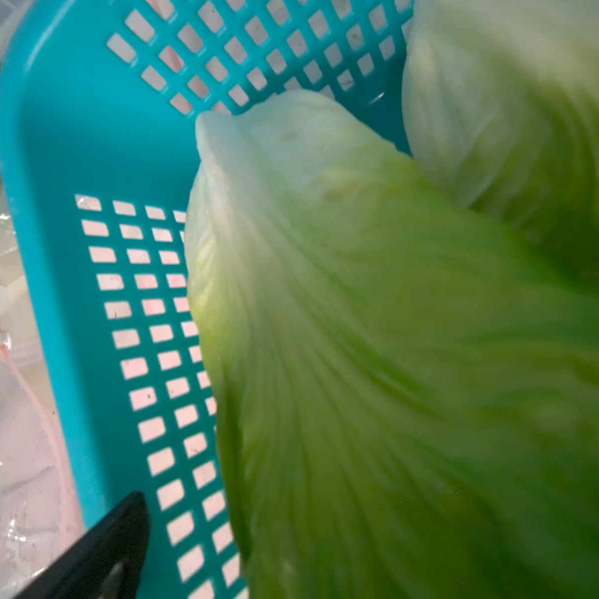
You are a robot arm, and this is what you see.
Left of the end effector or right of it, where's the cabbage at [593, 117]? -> right
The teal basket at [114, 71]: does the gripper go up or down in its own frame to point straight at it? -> up
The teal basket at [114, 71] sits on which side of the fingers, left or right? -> left
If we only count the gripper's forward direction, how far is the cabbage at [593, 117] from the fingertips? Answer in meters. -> 0.015 meters
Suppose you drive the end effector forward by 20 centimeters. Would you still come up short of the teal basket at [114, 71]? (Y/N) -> N
